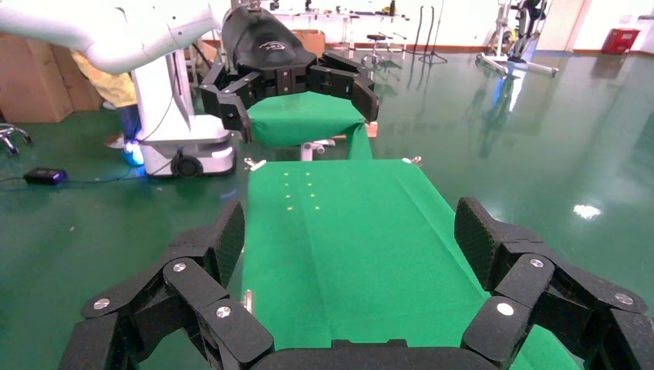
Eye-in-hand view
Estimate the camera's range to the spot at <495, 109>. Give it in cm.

Around 300.2 centimeters

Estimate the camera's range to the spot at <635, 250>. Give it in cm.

Around 156.1 centimeters

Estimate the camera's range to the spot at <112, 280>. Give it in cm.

Around 131.1 centimeters

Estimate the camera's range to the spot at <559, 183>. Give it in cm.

Around 202.3 centimeters

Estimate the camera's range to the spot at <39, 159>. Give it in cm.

Around 210.5 centimeters

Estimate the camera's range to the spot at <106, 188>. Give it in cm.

Around 183.9 centimeters

